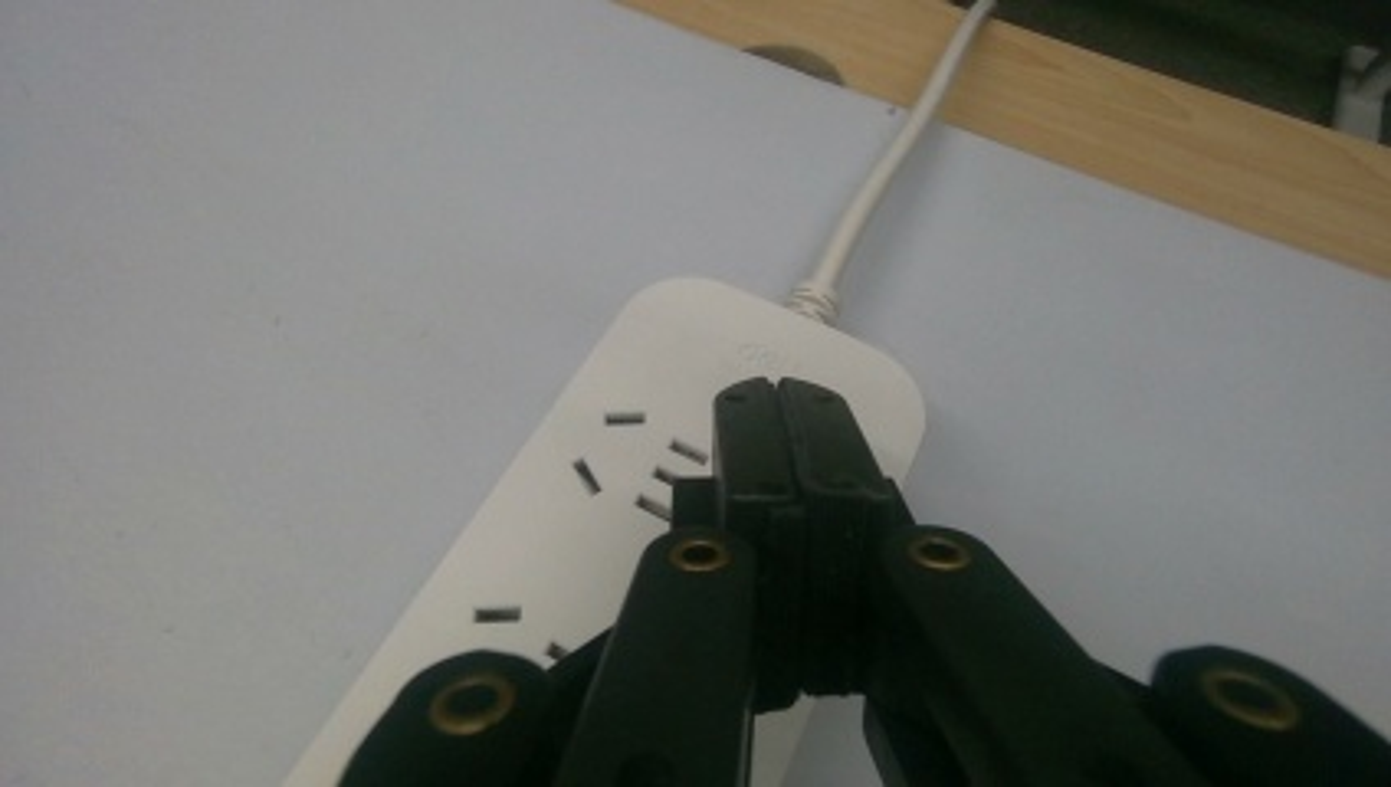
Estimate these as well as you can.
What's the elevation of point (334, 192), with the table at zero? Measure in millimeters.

0mm

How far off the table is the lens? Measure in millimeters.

157mm

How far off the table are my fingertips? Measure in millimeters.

56mm

